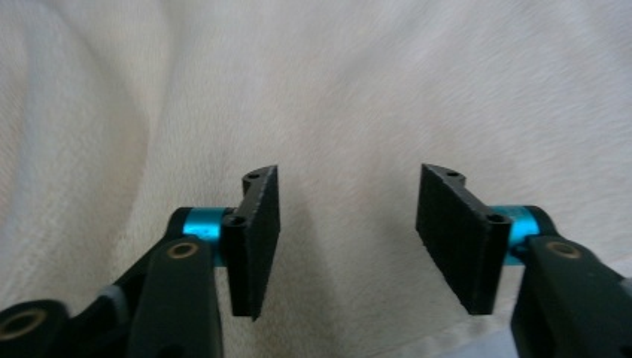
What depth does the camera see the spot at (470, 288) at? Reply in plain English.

0.073 metres.

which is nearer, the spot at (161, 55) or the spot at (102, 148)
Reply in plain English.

the spot at (102, 148)

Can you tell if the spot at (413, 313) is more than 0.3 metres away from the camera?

No.

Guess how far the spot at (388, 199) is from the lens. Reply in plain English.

About 0.138 metres.

